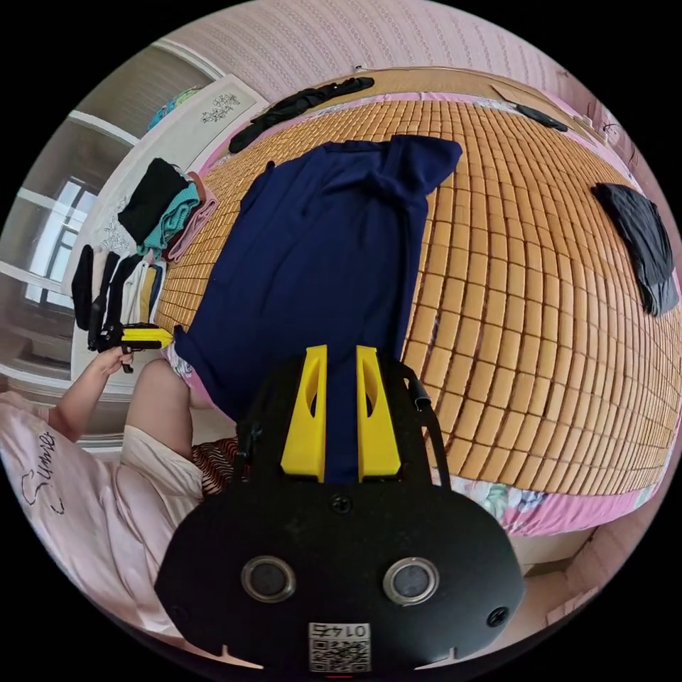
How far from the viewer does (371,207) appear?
0.810 ft

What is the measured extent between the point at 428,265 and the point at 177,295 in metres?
0.633

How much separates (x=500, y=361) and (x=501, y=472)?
0.121 metres

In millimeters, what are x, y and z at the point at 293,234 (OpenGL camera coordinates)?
(-82, 187, -295)

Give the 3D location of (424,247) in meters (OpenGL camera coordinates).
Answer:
(0.100, 0.120, -0.211)

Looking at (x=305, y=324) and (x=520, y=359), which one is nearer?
(x=520, y=359)

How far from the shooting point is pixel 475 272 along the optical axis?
0.185 metres

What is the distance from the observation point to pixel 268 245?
31.2cm

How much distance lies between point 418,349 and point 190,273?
58.7 centimetres

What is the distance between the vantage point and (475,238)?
0.188 m

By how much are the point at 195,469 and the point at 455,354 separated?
56.5 centimetres

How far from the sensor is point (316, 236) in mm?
275

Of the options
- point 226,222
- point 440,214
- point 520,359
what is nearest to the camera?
point 520,359

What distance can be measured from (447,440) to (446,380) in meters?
0.063

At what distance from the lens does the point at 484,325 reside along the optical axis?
17.6cm

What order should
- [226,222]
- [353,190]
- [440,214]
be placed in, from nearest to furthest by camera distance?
[440,214] < [353,190] < [226,222]

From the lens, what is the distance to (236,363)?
297 mm

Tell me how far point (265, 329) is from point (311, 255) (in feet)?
0.421

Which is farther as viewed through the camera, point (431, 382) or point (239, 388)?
point (239, 388)

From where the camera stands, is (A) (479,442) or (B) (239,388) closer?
(A) (479,442)

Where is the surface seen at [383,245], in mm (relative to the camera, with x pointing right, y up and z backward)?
(53, 129, -230)

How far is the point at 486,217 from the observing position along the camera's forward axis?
0.607 ft

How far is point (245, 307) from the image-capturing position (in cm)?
30.7
